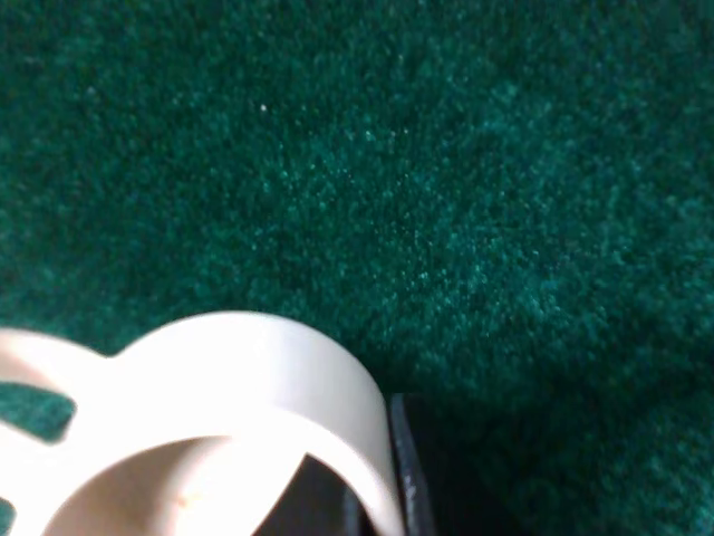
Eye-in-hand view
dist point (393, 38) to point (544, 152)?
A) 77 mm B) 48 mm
B)
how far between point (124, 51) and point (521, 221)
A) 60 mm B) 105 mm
B)
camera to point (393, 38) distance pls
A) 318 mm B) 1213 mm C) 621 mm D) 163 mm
D)
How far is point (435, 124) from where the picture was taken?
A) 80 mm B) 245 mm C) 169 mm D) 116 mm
C)
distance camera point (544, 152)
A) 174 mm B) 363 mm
A)
